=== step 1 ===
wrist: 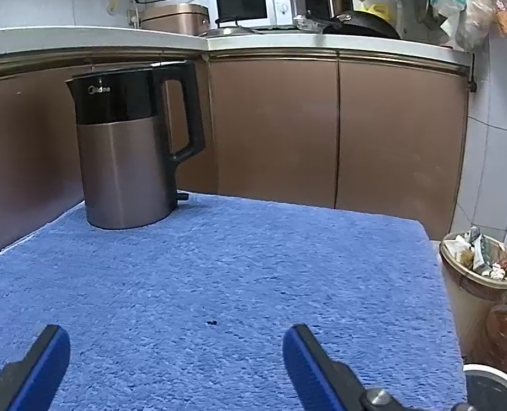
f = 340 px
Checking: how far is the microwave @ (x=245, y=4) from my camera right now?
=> The depth is 147.1 cm.
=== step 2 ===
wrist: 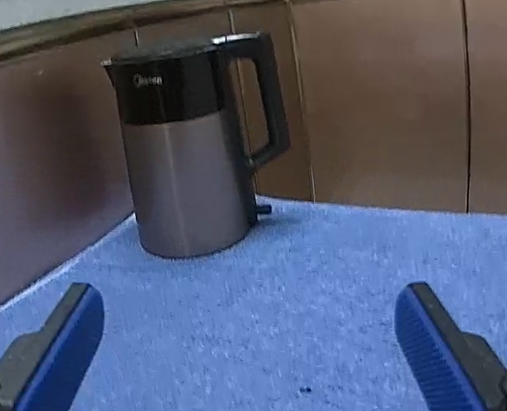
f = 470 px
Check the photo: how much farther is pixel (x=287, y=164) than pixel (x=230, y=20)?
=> 29.1 cm more distance.
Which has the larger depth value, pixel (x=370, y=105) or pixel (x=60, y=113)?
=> My answer is pixel (x=370, y=105).
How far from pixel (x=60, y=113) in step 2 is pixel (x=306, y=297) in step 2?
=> Somewhere around 37.6 cm.
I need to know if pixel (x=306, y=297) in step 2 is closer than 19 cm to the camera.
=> no
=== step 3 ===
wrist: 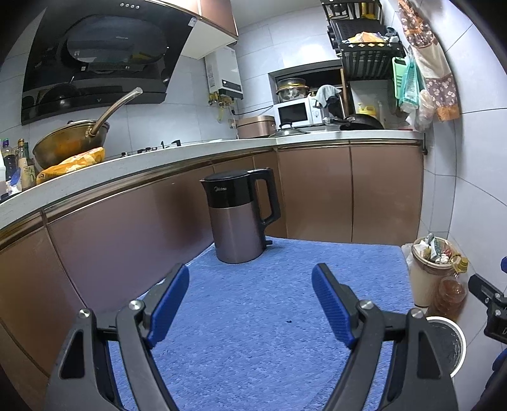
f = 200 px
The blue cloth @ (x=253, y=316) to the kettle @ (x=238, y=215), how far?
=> Looks like 25.9 cm.
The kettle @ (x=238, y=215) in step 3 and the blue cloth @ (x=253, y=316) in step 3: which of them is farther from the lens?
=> I'd go with the kettle.
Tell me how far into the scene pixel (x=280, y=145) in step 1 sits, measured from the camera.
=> Depth: 117.1 cm.
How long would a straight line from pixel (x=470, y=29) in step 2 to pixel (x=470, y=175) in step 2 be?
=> I get 37.5 cm.
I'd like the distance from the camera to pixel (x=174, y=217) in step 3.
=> It's about 53.9 cm away.
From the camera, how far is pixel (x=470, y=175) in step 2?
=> About 110.7 cm.
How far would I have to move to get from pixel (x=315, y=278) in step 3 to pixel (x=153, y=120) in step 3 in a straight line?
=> Around 125.1 cm.
